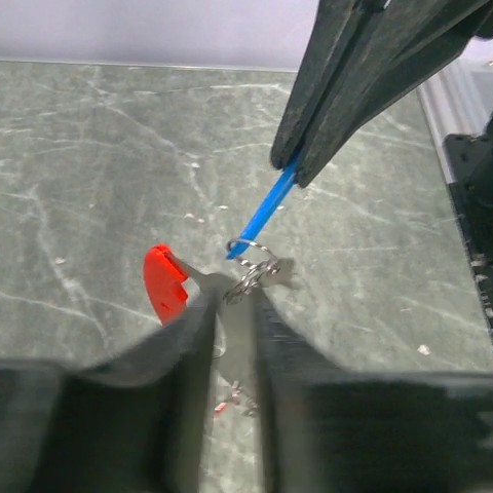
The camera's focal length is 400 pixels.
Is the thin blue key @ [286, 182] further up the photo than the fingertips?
yes
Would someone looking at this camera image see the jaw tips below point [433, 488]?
no
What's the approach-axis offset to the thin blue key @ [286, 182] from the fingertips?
around 14 mm
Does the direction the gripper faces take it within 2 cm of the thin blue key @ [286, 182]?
no
